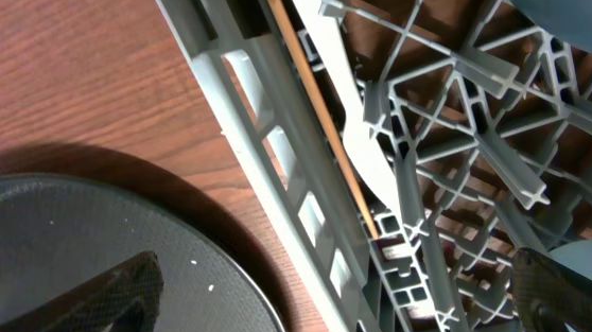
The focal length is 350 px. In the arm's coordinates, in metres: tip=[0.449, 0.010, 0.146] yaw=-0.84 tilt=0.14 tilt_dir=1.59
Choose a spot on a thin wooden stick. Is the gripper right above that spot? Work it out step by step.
Thin wooden stick: at (345, 163)
Spot straight below the gripper: (358, 142)
Error right in the image ≈ -0.008 m
Error up in the image ≈ -0.017 m
Image right, in the arm's axes = (cos(yaw), sin(yaw)) = (cos(-0.84), sin(-0.84)) = (0.667, -0.745)
Image up, in the arm's axes = (-sin(yaw), cos(yaw)) = (0.745, 0.667)
Move = error right × image right + error up × image up = -0.008 × (0.667, -0.745) + (-0.017) × (0.745, 0.667) = (-0.018, -0.005) m
Target = tip + move = (0.449, 0.010) + (-0.018, -0.005) = (0.431, 0.005) m
Length of the move = √((-0.018)² + (-0.005)²) = 0.019 m
Lined up (within 0.02 m)? 0.019 < 0.02, so yes
